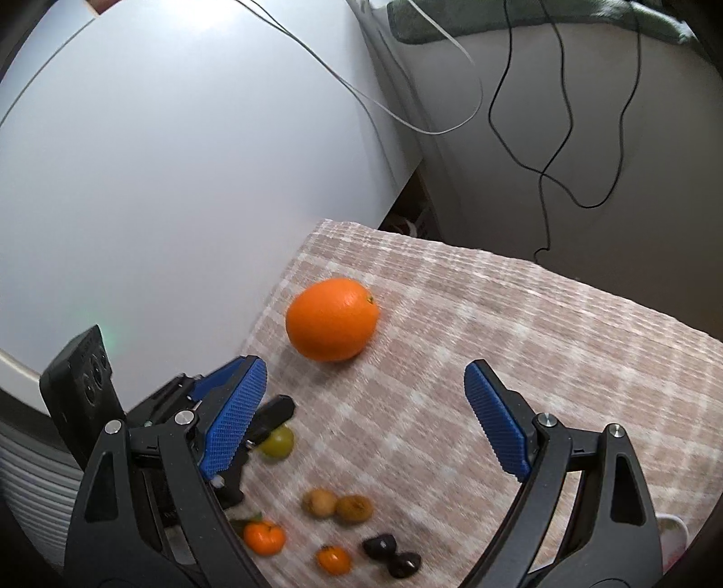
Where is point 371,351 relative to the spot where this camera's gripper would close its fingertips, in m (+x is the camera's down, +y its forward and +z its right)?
(0.019, 0.101, 0.006)

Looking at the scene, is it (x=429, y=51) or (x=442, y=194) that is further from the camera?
(x=442, y=194)

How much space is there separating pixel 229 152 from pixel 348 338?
228mm

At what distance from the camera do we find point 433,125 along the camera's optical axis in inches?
16.97

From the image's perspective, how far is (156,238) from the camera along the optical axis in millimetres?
215

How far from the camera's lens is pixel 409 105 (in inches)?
16.54

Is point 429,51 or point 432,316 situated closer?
point 432,316

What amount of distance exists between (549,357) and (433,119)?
1.414 feet

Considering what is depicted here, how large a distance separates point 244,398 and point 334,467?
15.1cm

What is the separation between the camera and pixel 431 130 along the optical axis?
0.44 m

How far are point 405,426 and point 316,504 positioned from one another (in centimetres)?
9.3

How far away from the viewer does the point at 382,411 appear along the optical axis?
0.20 meters

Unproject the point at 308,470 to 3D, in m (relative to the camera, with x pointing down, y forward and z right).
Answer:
(0.158, 0.197, -0.046)

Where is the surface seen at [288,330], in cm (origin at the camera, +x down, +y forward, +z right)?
(3.6, 21.7, -6.0)

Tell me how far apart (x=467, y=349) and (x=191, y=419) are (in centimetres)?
18.4

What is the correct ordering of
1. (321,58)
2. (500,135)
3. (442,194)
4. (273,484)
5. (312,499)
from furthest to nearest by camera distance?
(442,194) > (500,135) > (321,58) > (273,484) > (312,499)

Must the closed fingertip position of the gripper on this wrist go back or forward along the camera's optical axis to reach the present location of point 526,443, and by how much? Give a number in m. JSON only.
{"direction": "back", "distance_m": 0.070}

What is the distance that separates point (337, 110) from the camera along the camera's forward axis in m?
0.34

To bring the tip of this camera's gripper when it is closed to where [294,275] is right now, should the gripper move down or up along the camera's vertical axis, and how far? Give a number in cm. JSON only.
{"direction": "up", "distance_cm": 4.8}

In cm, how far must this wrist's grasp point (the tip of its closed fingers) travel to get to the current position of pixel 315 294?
9.1

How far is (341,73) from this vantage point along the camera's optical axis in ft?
1.03

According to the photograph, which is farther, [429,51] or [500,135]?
[500,135]

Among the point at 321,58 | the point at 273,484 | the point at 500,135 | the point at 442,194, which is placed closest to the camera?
the point at 273,484

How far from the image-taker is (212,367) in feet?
0.99

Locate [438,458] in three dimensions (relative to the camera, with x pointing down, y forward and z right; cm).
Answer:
(12.2, 16.5, 5.4)

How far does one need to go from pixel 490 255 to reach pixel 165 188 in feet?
1.01

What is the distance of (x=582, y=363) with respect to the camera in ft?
0.48
